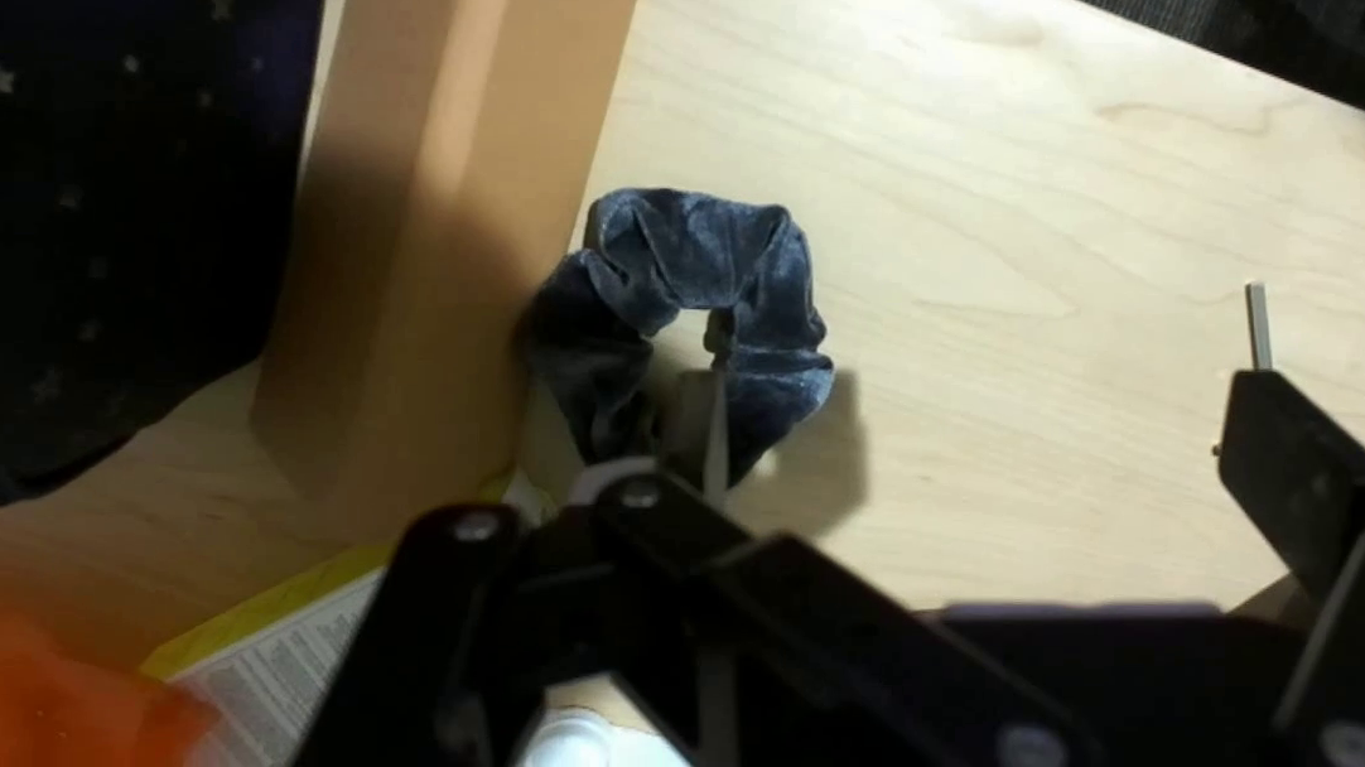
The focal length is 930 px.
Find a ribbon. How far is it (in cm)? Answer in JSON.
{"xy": [699, 244], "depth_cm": 25.9}
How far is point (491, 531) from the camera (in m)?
0.105
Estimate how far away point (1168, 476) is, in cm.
32.5
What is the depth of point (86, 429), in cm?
20.2
